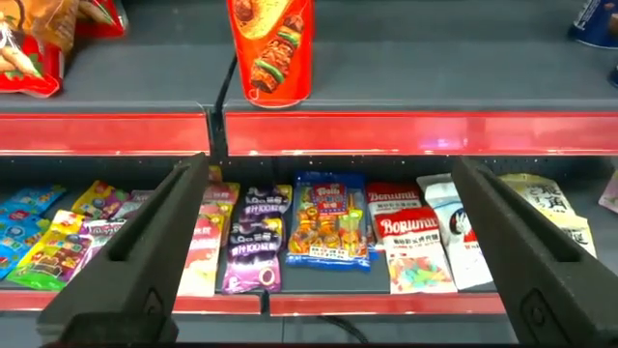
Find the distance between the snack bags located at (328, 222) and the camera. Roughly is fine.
It's 653 millimeters away.
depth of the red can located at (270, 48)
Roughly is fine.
About 248 millimeters.
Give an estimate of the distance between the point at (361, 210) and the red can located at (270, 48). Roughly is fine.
roughly 480 millimeters
